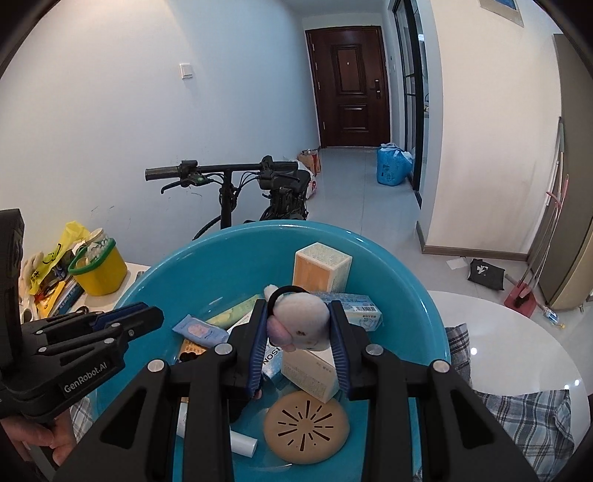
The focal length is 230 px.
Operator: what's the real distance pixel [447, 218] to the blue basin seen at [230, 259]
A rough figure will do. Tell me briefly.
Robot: Straight-line distance, pixel [447, 218] to the blue basin seen at [230, 259]: 1.36 m.
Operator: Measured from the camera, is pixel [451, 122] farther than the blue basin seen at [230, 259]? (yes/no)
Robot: Yes
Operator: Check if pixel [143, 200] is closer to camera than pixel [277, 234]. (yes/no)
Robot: No
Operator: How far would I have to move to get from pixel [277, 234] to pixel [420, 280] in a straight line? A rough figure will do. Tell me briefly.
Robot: The distance separating pixel [277, 234] and pixel [420, 280] is roughly 1.22 m.
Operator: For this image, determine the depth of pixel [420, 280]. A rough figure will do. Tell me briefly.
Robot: The estimated depth of pixel [420, 280] from the camera is 1.21 m.
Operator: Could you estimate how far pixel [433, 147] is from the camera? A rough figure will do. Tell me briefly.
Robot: The distance from the camera to pixel [433, 147] is 1.07 m.
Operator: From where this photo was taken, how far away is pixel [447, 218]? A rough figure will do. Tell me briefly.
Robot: From the viewpoint of this photo, pixel [447, 218] is 1.17 m away.
